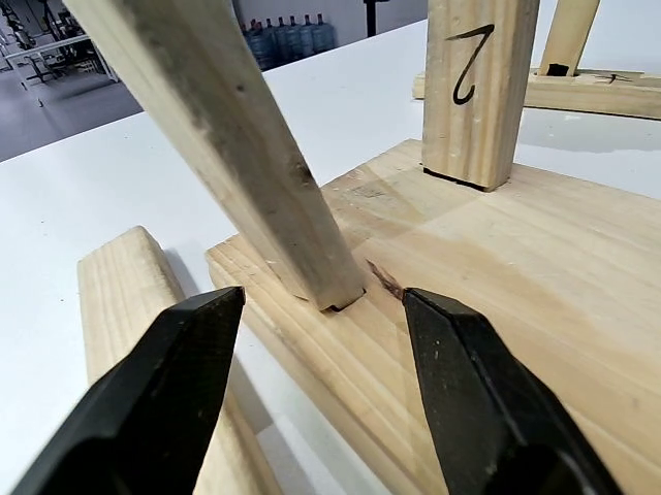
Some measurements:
Compute the norm of the vector from point [71, 397] to the seated leg at pixel [258, 195].
A. 12.1cm B. 20.5cm
A. 12.1cm
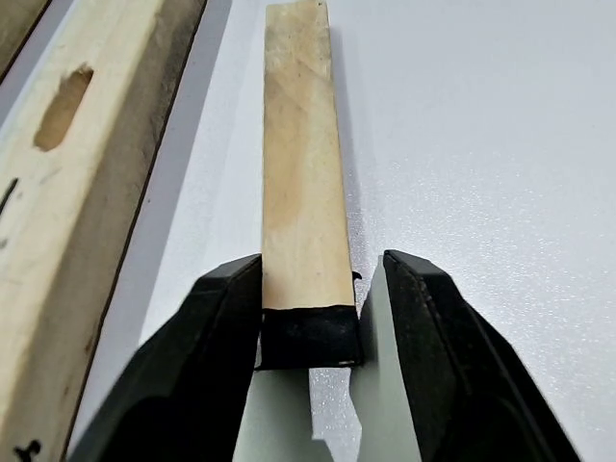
Compute the norm of the vector from point [45, 292] to point [95, 223].
A. 4.3cm B. 6.5cm C. 2.9cm
C. 2.9cm
